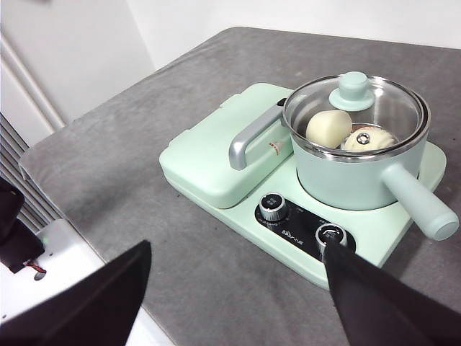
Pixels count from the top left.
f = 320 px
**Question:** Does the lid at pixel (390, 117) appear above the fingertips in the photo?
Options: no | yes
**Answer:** yes

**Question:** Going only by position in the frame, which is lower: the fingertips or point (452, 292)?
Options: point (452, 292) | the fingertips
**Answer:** point (452, 292)

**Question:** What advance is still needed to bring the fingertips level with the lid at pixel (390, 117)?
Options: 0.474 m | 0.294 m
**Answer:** 0.294 m

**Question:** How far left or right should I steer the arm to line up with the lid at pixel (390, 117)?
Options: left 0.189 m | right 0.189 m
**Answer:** right 0.189 m

